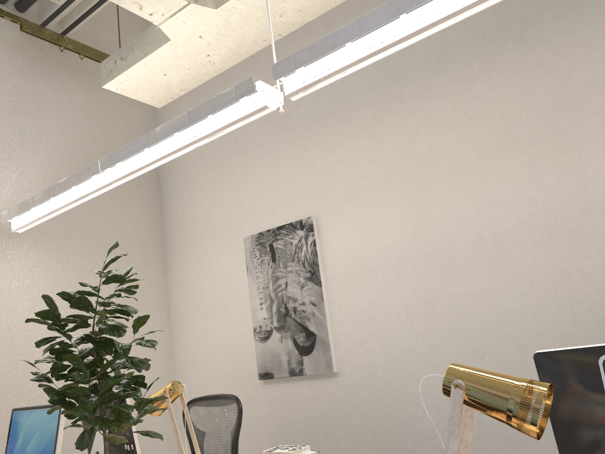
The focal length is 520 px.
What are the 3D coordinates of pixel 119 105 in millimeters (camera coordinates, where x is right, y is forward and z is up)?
(-1790, 5112, 1264)

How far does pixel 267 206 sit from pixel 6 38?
8.40ft

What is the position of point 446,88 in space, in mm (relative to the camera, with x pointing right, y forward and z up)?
(979, 3552, 994)

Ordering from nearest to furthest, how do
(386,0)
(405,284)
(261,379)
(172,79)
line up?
(172,79) < (405,284) < (386,0) < (261,379)

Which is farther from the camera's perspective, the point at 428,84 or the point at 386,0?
the point at 386,0

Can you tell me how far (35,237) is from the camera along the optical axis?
413 centimetres

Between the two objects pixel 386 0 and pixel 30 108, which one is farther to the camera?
pixel 30 108

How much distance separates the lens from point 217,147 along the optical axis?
4843 millimetres

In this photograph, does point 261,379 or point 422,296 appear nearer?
point 422,296

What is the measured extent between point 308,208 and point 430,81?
1.31 m

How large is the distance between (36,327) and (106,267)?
8.08 ft

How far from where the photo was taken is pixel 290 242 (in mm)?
4155

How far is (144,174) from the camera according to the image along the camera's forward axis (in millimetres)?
5160

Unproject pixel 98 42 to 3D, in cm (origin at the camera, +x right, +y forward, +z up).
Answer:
(-198, 510, 187)

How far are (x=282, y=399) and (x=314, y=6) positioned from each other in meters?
2.83

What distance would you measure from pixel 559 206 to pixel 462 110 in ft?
2.92

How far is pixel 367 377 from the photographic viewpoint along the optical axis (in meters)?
3.69

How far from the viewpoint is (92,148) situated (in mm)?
4749

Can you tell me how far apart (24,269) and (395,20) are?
336cm

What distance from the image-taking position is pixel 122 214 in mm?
4835

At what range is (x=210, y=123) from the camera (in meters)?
2.55

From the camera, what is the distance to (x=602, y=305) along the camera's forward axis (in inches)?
113

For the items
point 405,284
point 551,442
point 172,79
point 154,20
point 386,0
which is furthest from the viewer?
point 386,0
